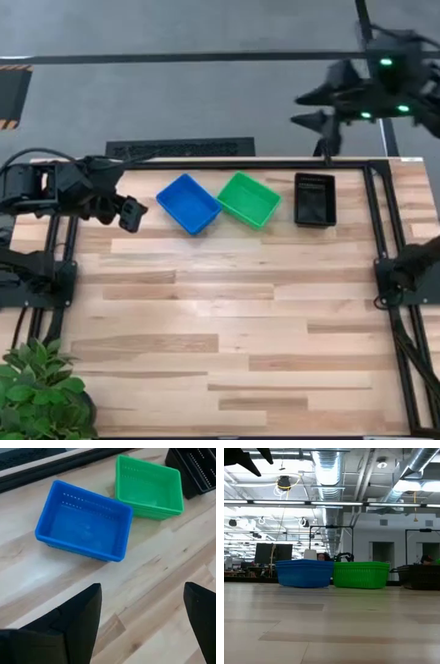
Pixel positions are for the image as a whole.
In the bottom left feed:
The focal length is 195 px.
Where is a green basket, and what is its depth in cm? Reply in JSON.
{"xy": [148, 484], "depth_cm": 48.8}
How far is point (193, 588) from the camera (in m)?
0.10
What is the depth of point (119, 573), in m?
0.42
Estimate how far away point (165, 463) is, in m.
0.55
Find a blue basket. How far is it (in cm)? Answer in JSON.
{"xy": [83, 529], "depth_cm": 40.3}
